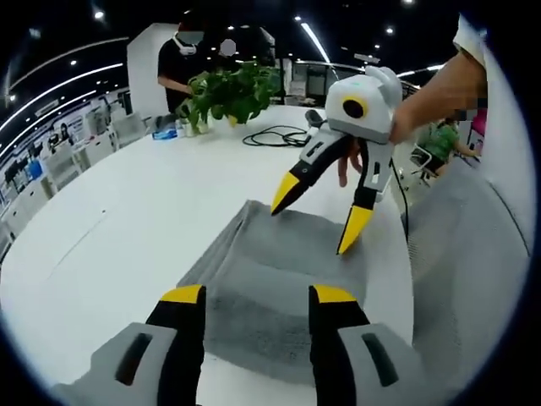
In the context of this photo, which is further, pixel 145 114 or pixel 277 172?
pixel 145 114

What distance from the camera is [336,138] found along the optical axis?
0.19m

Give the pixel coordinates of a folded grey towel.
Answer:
(279, 288)

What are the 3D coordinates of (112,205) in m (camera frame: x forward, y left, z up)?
(0.311, 0.367, 0.000)

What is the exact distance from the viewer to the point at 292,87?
5402 millimetres

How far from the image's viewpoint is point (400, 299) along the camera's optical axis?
6.08 inches

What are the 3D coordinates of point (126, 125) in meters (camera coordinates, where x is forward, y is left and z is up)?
(1.773, 1.971, 1.126)

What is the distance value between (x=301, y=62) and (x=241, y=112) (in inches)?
256.70

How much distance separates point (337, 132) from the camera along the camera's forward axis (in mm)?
195

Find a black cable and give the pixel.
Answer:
(275, 135)

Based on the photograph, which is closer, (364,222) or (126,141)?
(364,222)

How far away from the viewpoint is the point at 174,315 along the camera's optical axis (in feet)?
0.23

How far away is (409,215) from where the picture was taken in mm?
262

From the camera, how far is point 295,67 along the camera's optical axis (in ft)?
16.23

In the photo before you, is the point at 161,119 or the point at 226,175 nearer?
the point at 226,175

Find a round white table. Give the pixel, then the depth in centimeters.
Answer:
[127,228], 25.4 centimeters

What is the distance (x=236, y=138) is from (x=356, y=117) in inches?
21.14

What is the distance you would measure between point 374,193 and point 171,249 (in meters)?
0.26

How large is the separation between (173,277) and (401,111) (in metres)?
0.35

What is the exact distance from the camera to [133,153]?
609mm

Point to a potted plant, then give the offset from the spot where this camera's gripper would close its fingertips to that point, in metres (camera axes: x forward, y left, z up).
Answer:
[224, 93], offset (0.397, 0.140, 0.436)
